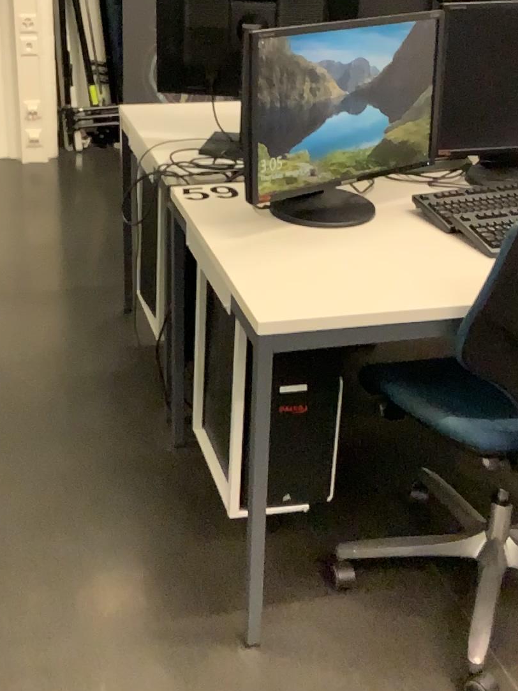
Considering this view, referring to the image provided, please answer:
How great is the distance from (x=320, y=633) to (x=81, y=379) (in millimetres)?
1231

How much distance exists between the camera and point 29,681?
2.02m

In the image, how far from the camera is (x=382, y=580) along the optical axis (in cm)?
235

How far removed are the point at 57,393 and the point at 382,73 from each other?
1374mm

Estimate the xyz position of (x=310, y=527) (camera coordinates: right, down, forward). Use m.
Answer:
(0.12, 0.43, 2.48)

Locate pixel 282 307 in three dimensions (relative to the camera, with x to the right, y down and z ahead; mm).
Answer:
(43, -71, 1898)

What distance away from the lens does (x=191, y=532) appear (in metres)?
2.46

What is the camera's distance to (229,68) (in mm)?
2774

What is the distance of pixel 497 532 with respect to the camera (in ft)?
7.04

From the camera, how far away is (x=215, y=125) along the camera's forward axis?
3.00 meters

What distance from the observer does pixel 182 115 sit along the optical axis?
9.90ft

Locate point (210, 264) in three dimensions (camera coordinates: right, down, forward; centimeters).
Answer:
(-10, -17, 208)

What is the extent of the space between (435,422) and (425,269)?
12.1 inches

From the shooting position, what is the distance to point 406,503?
261 cm

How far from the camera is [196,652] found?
211cm
